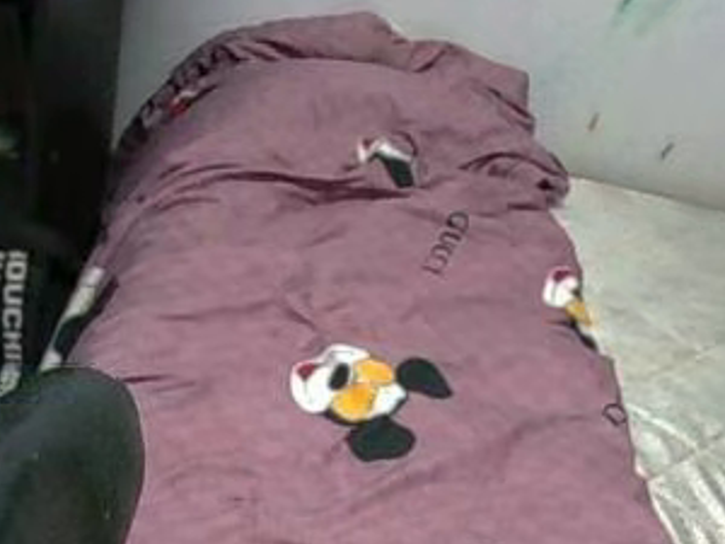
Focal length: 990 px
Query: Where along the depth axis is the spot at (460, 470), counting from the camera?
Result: 71.3cm
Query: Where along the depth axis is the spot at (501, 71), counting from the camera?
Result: 134.0cm
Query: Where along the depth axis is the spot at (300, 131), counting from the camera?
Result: 112.3cm
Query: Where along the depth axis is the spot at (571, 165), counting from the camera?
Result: 143.4cm
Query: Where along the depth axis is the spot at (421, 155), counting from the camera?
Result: 116.8cm
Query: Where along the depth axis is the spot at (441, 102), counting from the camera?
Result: 124.4cm
